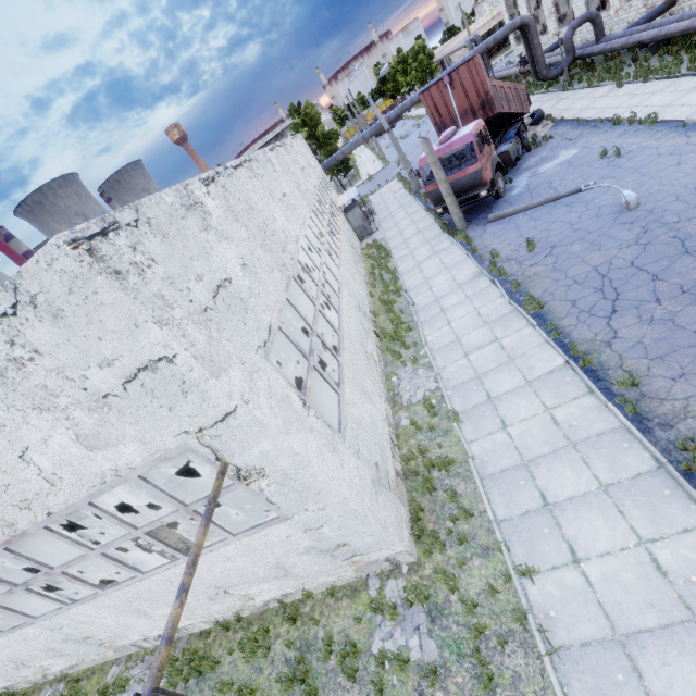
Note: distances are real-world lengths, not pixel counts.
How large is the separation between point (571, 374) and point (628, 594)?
450cm

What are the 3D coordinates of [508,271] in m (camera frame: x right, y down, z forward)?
(5.69, -2.72, 12.34)

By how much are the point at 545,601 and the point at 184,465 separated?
1229 centimetres

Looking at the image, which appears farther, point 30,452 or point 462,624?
point 462,624

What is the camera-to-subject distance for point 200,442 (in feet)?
16.9

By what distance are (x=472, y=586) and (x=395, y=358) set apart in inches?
299

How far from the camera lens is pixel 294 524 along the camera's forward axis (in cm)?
641

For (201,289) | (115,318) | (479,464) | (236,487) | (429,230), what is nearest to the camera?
(115,318)

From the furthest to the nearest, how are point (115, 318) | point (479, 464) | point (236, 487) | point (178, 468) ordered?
point (178, 468), point (479, 464), point (236, 487), point (115, 318)

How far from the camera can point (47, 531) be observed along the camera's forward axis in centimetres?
641

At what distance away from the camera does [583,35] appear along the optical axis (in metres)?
29.4

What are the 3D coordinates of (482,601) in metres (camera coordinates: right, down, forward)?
(2.37, 4.47, 6.13)

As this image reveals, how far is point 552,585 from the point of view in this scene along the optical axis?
18.9ft

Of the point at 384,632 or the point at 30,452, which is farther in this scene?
the point at 384,632

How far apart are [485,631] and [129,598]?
25.1ft

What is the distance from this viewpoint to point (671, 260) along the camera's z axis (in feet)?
29.6

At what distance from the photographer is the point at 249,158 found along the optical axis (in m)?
10.8

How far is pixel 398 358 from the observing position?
12539 mm

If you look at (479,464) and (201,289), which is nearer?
(201,289)

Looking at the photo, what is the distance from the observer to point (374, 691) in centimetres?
608

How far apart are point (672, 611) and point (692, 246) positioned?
870 centimetres

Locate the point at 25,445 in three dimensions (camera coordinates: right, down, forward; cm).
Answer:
(-472, 143, 510)

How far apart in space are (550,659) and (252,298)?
7.44 meters
